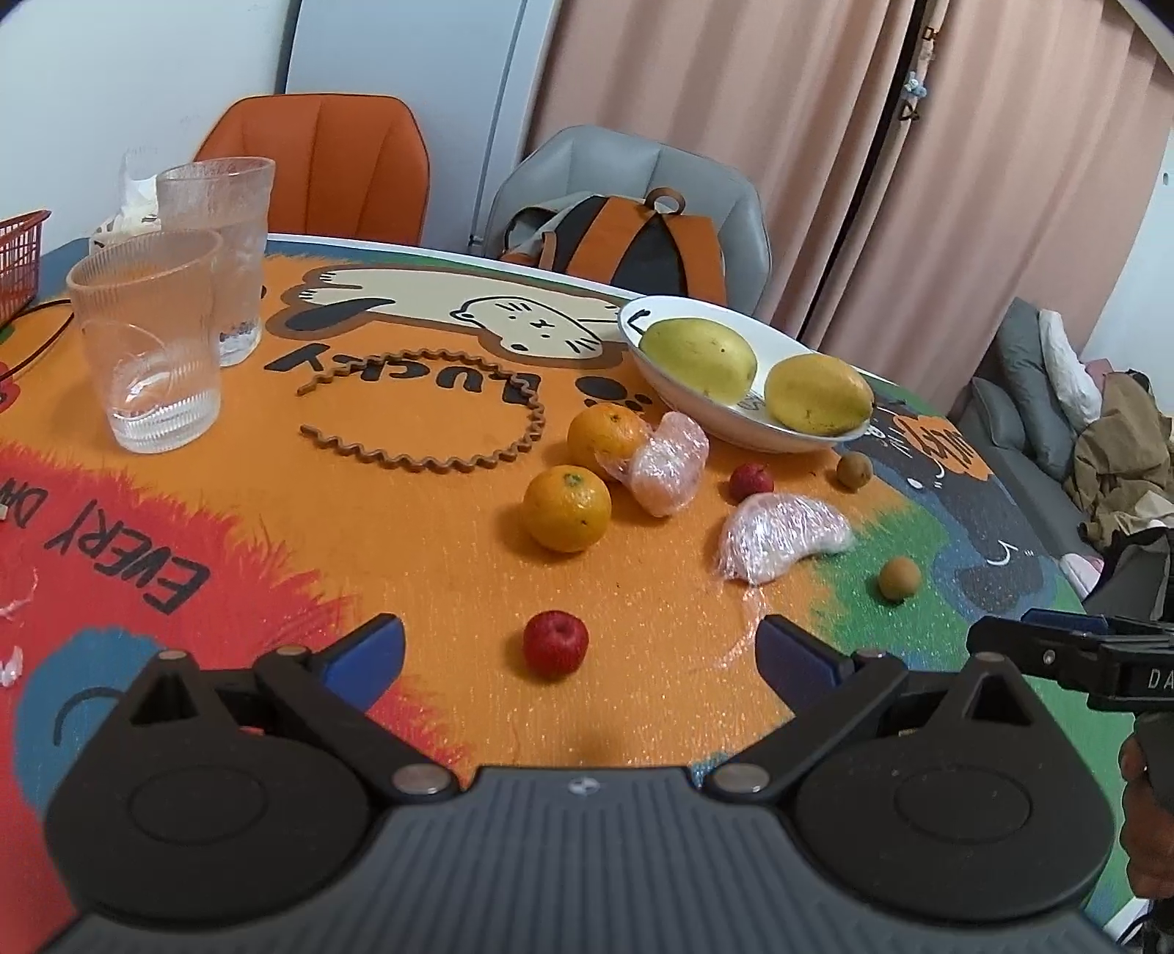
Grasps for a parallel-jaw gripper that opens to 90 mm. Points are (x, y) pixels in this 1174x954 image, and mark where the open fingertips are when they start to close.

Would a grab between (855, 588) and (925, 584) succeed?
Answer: Yes

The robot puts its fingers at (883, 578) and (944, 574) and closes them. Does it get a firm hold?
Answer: No

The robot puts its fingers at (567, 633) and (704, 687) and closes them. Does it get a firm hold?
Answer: No

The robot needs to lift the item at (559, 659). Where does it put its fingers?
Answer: [[481, 620], [624, 679]]

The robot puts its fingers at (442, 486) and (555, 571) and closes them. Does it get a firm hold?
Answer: No

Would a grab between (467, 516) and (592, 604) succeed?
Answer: No

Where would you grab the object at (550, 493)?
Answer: [[506, 487], [627, 561]]

